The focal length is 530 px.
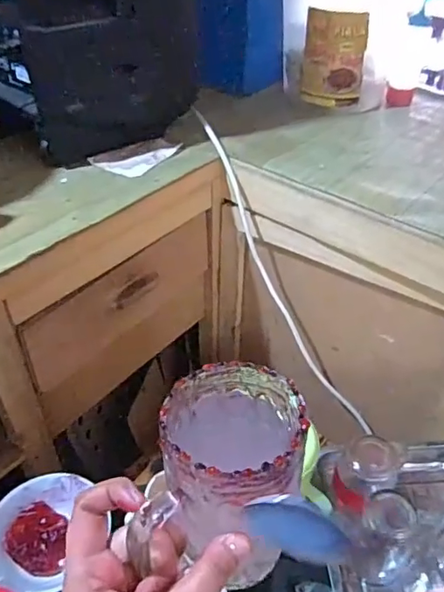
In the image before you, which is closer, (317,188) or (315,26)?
(317,188)

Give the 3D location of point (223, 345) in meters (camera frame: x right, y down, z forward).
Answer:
(0.003, 0.112, 1.184)

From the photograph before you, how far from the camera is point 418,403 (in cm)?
94.3

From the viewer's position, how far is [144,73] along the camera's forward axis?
0.896m

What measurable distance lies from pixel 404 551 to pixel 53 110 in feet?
2.726

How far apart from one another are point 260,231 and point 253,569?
71.6 centimetres

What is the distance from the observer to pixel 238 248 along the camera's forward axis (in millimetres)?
1022

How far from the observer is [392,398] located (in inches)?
38.44

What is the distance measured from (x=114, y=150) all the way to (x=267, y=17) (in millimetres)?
439

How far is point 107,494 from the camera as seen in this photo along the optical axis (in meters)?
0.276

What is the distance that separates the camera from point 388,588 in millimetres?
659

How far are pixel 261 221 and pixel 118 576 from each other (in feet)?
2.465

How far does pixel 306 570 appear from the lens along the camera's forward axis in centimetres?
65.6

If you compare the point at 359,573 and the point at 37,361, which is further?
the point at 37,361

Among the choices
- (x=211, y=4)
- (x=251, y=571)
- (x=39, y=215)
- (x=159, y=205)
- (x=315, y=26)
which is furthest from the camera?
(x=211, y=4)

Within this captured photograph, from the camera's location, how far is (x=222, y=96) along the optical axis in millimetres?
1175

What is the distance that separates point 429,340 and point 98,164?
0.628 meters

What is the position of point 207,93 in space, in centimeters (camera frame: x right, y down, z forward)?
(-3.1, -43.8, 117.4)

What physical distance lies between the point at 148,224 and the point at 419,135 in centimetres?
55.9

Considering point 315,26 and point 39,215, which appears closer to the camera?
point 39,215

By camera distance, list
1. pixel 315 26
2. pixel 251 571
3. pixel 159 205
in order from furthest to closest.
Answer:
pixel 315 26 → pixel 159 205 → pixel 251 571

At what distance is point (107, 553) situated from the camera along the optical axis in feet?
0.876

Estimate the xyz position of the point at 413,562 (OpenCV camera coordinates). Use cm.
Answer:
(24.2, 33.6, 65.6)
